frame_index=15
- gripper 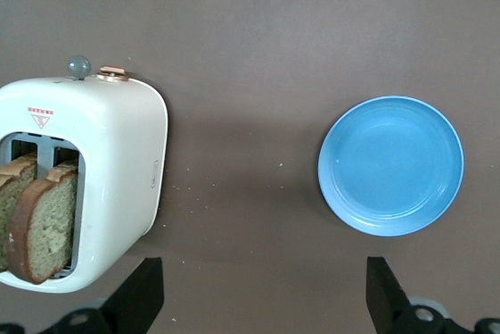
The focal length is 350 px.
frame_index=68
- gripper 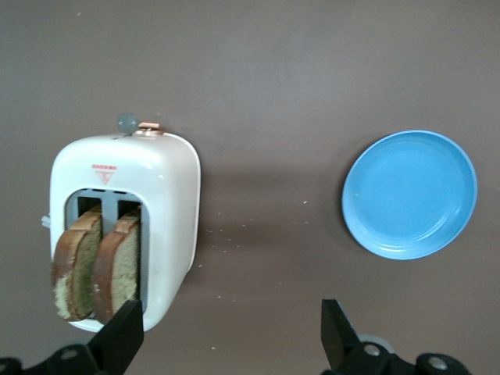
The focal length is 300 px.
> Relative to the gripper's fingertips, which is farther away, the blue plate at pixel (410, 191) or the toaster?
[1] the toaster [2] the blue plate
2
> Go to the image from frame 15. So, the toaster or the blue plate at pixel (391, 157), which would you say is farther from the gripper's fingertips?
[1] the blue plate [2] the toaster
1
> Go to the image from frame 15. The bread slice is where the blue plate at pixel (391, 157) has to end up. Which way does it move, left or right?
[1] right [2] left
2
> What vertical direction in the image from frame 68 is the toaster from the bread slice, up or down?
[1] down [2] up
2
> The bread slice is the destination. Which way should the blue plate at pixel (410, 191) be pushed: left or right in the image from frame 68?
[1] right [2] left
2
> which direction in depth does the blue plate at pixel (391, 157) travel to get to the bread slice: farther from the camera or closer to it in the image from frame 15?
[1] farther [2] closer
2
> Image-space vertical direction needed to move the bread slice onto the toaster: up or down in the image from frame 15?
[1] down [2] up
2
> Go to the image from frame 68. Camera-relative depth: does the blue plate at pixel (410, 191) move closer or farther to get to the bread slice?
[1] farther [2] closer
2
